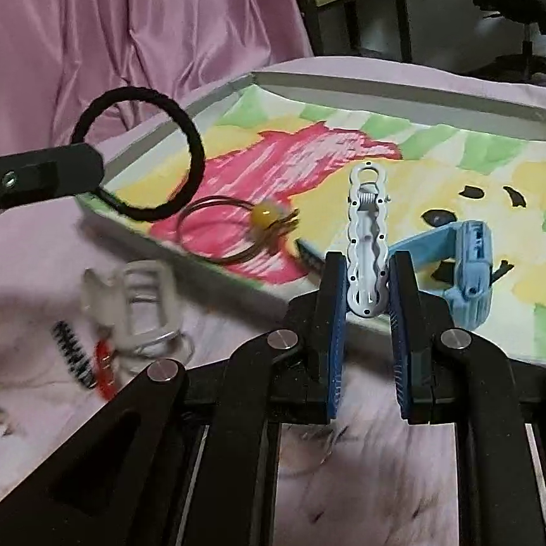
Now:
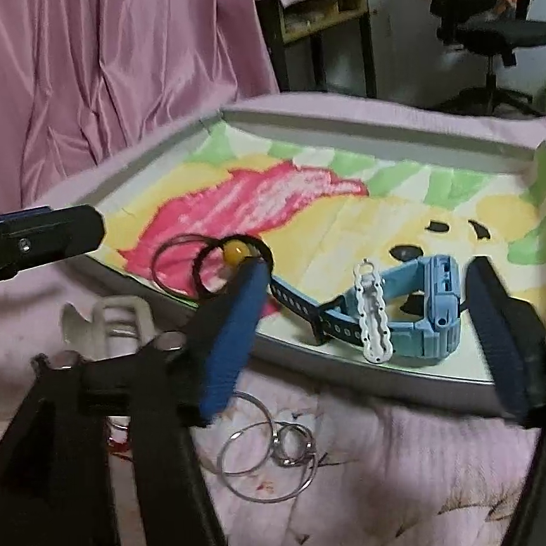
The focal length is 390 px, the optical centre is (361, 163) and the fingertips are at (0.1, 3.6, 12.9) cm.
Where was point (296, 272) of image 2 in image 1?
[325, 236]
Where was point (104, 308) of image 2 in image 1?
[125, 272]
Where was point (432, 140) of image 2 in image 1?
[469, 104]
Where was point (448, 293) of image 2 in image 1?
[480, 261]
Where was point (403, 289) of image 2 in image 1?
[434, 255]
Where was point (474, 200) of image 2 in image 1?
[511, 166]
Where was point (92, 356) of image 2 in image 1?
[111, 323]
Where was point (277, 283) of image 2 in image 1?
[304, 247]
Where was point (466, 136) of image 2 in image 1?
[503, 101]
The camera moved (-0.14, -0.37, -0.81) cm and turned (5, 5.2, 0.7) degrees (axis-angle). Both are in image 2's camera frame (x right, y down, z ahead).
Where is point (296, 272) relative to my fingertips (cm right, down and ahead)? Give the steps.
Same point in image 1: (325, 236)
Lens distortion: small
With the camera's turn undone = (325, 236) rotated by (-5, -5.2, -0.7) degrees = (289, 274)
Shift in x = 289 - 296 = -7 px, too small to triangulate
Estimated depth ≈ 24.2 cm
Right of the camera ≈ -4.2 cm
Down from the camera ≈ 7.0 cm
Offset = (right, down, depth) - fingertips = (-4.2, 7.0, 24.2) - (0.1, 3.6, 12.9) = (-4.3, 3.4, 11.3) cm
Would closing now pinch that exact spot? no
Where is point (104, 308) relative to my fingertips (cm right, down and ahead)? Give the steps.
Same point in image 1: (125, 272)
Lens distortion: too large to triangulate
Estimated depth ≈ 17.1 cm
Right of the camera ≈ -14.4 cm
Down from the camera ≈ 8.0 cm
Offset = (right, down, depth) - fingertips = (-14.4, 8.0, 17.1) - (0.1, 3.6, 12.9) = (-14.5, 4.4, 4.2) cm
Would closing now pinch that exact spot? no
